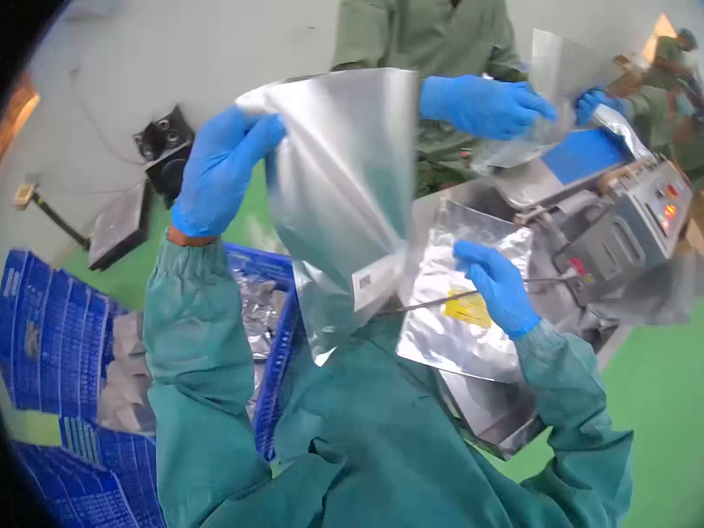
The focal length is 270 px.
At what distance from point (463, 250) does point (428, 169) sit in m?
0.683

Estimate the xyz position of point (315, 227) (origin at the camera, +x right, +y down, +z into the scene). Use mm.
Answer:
(-34, -33, 248)

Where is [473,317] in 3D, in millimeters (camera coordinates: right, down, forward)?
(226, 101, 463)

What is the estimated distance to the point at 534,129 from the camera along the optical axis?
270 mm

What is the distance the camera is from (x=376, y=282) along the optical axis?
30.0cm

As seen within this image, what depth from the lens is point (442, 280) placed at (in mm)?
490

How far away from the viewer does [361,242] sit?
0.859 feet

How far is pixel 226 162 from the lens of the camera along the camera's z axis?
0.165m

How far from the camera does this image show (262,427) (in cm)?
54.1

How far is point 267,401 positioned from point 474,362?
1.498 ft

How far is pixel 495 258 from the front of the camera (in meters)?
0.319

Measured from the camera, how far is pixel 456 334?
1.462ft

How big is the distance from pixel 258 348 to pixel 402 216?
2.017 feet

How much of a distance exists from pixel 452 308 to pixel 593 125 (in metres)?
0.713

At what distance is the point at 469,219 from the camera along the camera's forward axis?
0.532 m

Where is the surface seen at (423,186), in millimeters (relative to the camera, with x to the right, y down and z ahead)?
(274, -307, 1003)
